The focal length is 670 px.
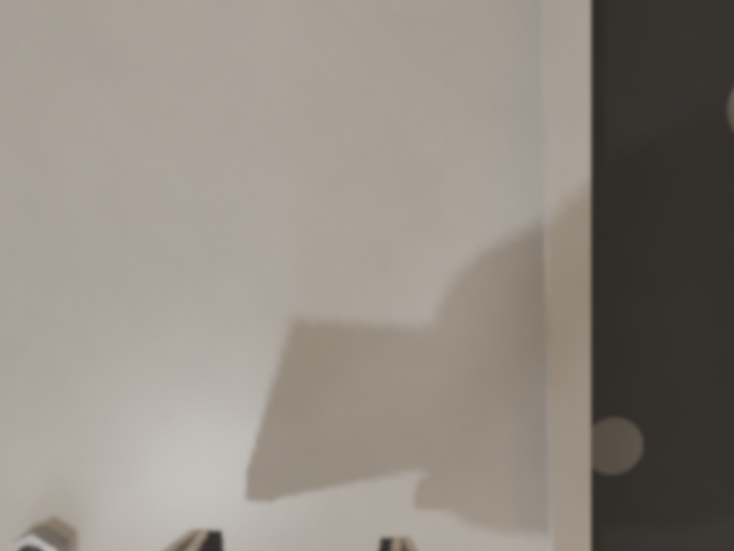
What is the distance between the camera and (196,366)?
0.137 m

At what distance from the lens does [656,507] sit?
13.0cm

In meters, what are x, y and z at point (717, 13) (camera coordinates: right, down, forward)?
(0.064, -0.046, 0.124)

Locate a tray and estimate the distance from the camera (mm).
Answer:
[124, 312], 138 mm

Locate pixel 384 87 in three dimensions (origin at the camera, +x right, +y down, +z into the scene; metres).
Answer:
(0.004, -0.032, 0.130)

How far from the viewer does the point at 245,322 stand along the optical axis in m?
0.136

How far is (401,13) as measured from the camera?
12.9cm

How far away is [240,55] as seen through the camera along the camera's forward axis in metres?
0.133

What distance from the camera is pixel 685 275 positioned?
12.7 cm

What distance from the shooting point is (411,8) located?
128mm

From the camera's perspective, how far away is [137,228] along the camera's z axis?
0.137m
